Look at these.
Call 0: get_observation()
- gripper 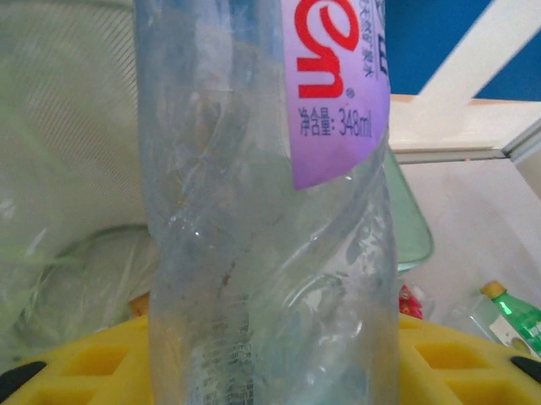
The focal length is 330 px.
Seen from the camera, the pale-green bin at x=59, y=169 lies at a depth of 25.5 centimetres.
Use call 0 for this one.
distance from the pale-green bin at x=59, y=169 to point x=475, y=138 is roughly 76.6 centimetres
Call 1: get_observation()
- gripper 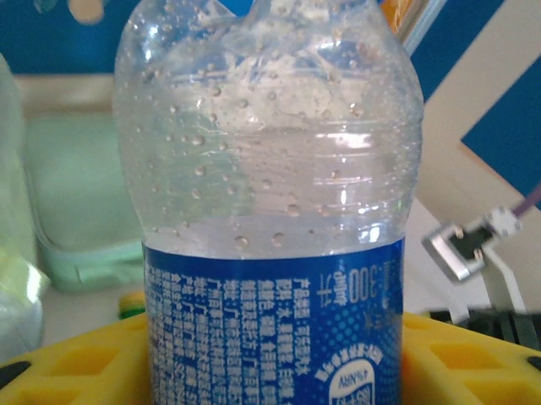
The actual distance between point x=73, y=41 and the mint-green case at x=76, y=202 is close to 20.6 centimetres.
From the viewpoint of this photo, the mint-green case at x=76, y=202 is 35.9 centimetres away.
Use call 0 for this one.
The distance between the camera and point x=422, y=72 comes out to 49.4 centimetres.
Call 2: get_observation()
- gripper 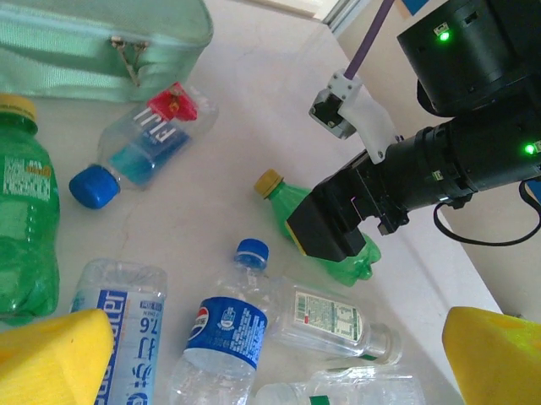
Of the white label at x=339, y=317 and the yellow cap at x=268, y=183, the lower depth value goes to the white label.
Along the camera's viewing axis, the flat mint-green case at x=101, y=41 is 26.4 centimetres out.
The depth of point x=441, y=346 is 44.9 centimetres.
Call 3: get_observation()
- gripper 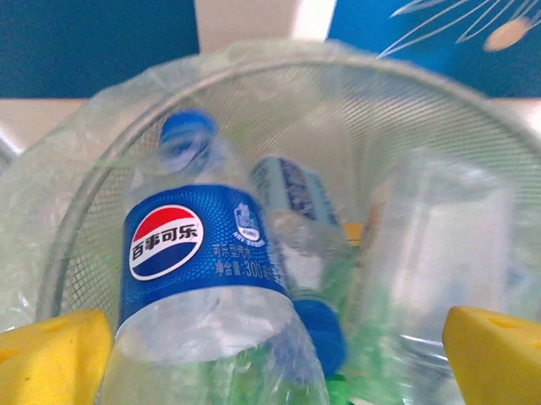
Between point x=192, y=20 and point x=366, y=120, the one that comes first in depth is point x=366, y=120.
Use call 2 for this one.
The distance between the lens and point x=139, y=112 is 28.5 centimetres.
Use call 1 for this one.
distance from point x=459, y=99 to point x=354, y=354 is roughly 76.9 centimetres
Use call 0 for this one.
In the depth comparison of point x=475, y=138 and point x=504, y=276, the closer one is point x=504, y=276.
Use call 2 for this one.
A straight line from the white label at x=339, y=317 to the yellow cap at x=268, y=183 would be 14.9 centimetres long.
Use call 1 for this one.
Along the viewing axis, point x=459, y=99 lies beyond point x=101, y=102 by 19.9 centimetres.
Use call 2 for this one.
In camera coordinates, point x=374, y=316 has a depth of 40.3 centimetres.
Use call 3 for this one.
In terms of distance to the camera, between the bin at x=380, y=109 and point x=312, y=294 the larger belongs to the bin at x=380, y=109.
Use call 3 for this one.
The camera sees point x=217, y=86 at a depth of 18.8 centimetres.
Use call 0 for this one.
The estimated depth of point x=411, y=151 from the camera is 67.6 centimetres.
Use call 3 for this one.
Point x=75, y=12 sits 28.2 centimetres from the camera.
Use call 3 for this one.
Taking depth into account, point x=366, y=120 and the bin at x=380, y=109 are 1.2 centimetres apart.
